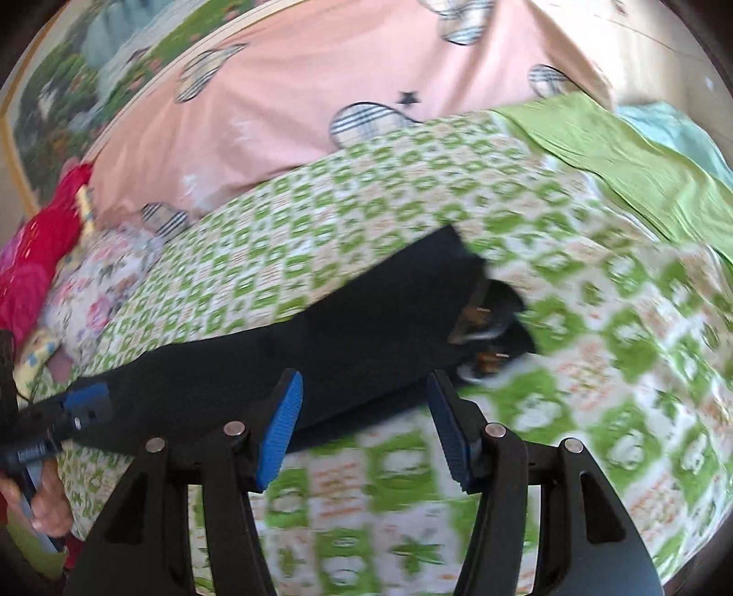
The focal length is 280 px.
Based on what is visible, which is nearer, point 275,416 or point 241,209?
point 275,416

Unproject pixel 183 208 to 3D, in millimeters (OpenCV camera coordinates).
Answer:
(-425, -220, 539)

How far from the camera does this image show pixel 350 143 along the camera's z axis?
0.51m

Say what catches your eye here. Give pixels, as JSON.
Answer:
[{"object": "plain green cloth", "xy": [632, 161]}, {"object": "pants", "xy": [321, 349]}]

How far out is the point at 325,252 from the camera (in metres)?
0.36

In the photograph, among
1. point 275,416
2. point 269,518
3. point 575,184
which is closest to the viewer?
point 275,416

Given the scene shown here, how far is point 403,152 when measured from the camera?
43.0cm

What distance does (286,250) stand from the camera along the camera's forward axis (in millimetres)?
397

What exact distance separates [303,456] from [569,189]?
14.24 inches

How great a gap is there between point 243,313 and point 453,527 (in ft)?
0.98

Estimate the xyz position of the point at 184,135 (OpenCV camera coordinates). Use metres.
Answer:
(-0.385, -0.359, 0.434)

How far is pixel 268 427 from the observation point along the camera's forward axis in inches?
3.02

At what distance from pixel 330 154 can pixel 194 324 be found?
0.39m

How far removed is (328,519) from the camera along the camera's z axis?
4.88 inches

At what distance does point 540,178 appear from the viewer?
0.27 metres

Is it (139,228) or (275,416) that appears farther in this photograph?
(139,228)

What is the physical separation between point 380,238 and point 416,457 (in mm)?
246

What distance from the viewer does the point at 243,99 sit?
418 mm
